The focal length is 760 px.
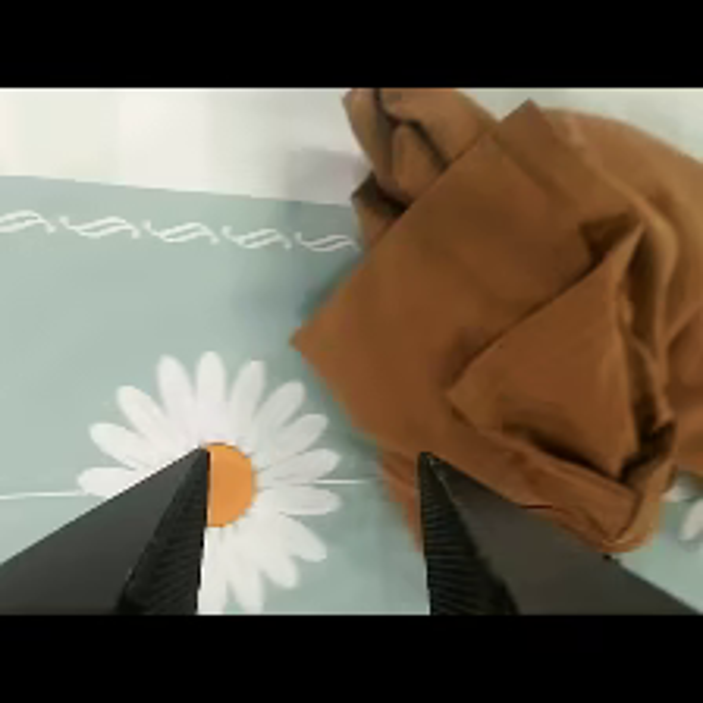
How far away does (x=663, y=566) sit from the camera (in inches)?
17.05

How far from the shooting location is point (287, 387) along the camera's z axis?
13.94 inches

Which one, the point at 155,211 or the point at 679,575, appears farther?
the point at 679,575

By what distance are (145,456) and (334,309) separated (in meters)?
0.11

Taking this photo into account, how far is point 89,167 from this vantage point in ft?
1.05

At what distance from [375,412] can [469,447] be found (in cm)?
4.7

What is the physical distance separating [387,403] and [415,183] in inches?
4.02

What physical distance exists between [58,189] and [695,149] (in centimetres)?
35.4

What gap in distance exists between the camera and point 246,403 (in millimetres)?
347

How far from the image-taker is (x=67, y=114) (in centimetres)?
31.8

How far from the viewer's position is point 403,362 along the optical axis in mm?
351

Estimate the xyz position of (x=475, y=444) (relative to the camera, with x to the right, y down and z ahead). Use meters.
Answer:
(0.069, 0.038, 0.353)

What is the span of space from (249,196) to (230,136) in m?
0.03

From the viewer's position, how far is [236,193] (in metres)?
0.34

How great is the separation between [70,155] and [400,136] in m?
0.14

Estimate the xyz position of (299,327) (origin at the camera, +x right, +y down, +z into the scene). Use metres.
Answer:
(-0.013, -0.017, 0.358)

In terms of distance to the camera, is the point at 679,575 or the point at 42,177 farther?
the point at 679,575

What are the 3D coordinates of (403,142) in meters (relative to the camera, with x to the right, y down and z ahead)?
(0.034, -0.100, 0.340)

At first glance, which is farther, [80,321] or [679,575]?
[679,575]

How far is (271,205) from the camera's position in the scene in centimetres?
35.0

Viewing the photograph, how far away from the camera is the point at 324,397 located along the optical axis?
1.186 feet
